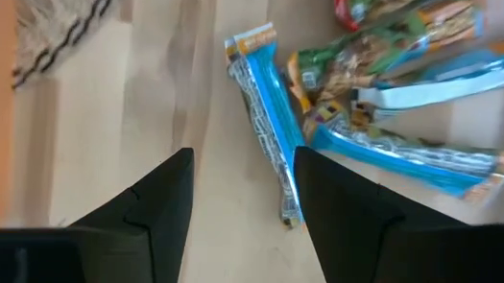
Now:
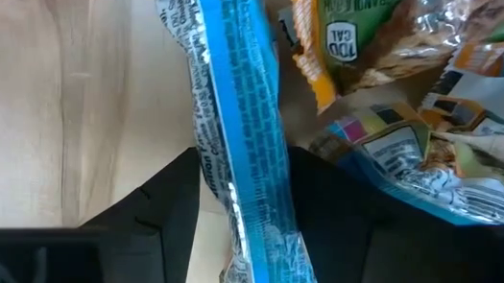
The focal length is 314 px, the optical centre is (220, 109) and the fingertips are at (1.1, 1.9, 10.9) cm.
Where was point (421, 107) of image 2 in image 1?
[349, 109]
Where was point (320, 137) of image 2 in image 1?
[305, 125]
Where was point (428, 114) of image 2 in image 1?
[355, 111]
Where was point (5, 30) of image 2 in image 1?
[150, 86]
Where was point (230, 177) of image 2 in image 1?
[276, 142]
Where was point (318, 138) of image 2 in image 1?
[304, 126]
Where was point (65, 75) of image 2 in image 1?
[177, 105]
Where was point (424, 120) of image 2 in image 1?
[349, 111]
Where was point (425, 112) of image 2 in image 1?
[354, 111]
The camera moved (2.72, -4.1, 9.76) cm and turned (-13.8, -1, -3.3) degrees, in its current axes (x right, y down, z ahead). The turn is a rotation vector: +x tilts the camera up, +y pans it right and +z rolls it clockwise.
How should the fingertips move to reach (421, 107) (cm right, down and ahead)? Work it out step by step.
Same point in image 1: (349, 109)
Lens distortion: small
Without the rotation = (349, 109) rotated by (13.8, 1, 3.3) degrees = (361, 40)
Disparity in y = 40 - 107 = -67 px
Pixels from centre = 40 - 109 = -69 px
Depth = (focal length × move down - pixels from centre × move ahead) / disparity = (314 × (-4.1) - (-69) × 9.76) / (-67) = (-1287.4 - (-673.44)) / (-67) = -613.96 / (-67) = 9.2 cm
Right of the camera = (x - centre x) × depth / focal length = (421 - 220) × 9.2 / 314 = 5.9 cm
Down from the camera = (y - centre y) × depth / focal length = (107 - 109) × 9.2 / 314 = -0.1 cm
From the fingertips = (right, down, depth) - fingertips = (5.9, -0.1, 9.2) - (1.1, 1.9, 10.9) = (4.8, -2.0, -1.7) cm
Would the fingertips close on that exact spot? no
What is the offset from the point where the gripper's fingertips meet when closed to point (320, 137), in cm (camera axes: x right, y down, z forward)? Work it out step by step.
Same point in image 1: (305, 125)
Lens distortion: small
Without the rotation = (305, 125) rotated by (13.8, 1, 3.3) degrees = (313, 54)
Disparity in y = 54 - 137 = -83 px
Pixels from centre = 54 - 109 = -55 px
Depth = (focal length × move down - pixels from centre × move ahead) / disparity = (314 × (-4.1) - (-55) × 9.76) / (-83) = (-1287.4 - (-536.8)) / (-83) = -750.6 / (-83) = 9.0 cm
Right of the camera = (x - centre x) × depth / focal length = (320 - 220) × 9.0 / 314 = 2.9 cm
Down from the camera = (y - centre y) × depth / focal length = (137 - 109) × 9.0 / 314 = 0.8 cm
From the fingertips = (right, down, depth) - fingertips = (2.9, 0.8, 9.0) - (1.1, 1.9, 10.9) = (1.8, -1.1, -1.9) cm
Would the fingertips close on that exact spot? maybe
